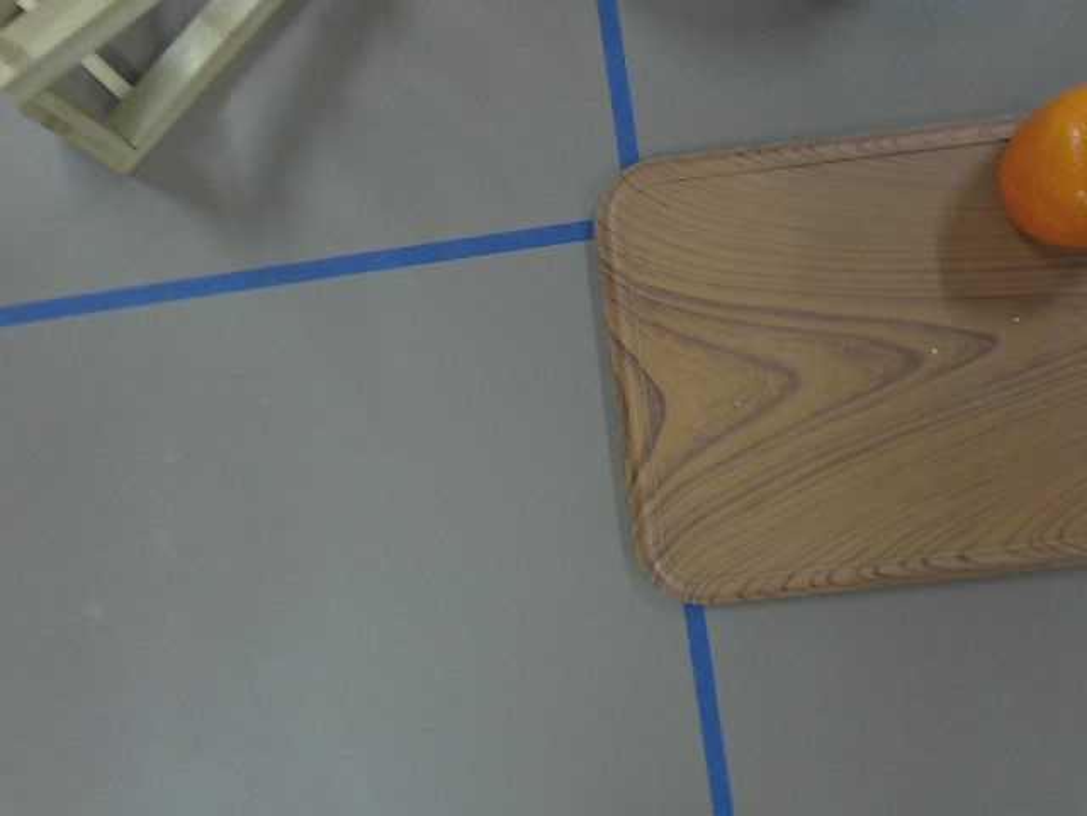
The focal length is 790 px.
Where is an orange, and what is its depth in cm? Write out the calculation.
Position in the image: (1050, 165)
Edge pixels: (1042, 106), (1042, 243)
Apparent size = 243 - 106 = 137 px
Actual size ≈ 6.0 cm
Depth = focal length * actual size / apparent size = 790 * 6.0 / 137 = 34.6 cm
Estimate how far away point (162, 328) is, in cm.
40.3
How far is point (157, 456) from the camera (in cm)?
40.2
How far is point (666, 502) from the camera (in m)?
0.380
